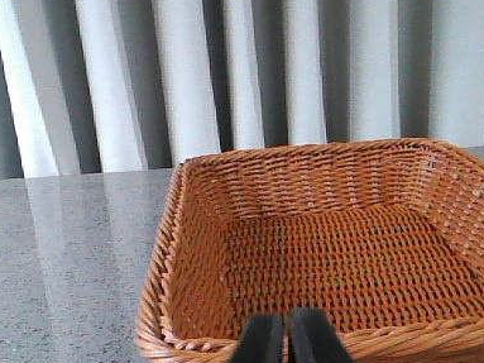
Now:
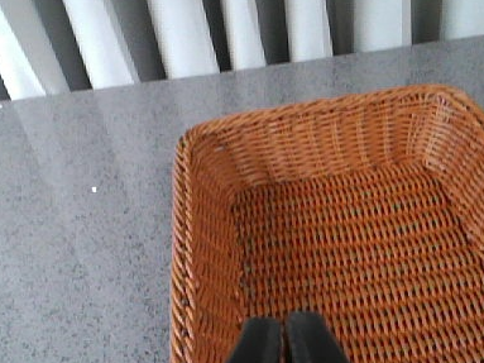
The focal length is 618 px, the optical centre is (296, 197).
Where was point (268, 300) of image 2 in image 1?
[251, 285]
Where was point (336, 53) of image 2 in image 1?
hidden
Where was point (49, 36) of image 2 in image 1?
[72, 122]
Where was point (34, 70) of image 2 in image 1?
[53, 151]
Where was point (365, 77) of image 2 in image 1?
hidden
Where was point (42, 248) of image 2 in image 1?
[30, 262]
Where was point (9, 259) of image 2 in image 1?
out of view
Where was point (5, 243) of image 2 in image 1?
out of view
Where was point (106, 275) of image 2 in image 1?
[90, 277]
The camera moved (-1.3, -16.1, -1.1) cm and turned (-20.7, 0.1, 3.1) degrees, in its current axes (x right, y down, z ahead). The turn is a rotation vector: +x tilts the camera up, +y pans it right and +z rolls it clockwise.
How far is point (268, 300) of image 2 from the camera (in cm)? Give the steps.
In image 1: (251, 285)
Lens distortion: small
Corrected for the turn = (251, 285) rotated by (20.7, -0.1, -3.1) degrees = (248, 61)
Parallax in y = 61 - 300 = -239 px
Pixels from centre = 61 - 197 = -136 px
Depth = (focal length * move down - pixels from centre * move ahead) / parallax = (618 * (-16.1) - (-136) * (-1.1)) / (-239) = (-9949.8 - 149.6) / (-239) = -10099.4 / (-239) = 42.3 cm
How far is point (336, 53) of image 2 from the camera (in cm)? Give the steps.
In image 1: hidden, so can't triangulate
Depth: about 75.8 cm
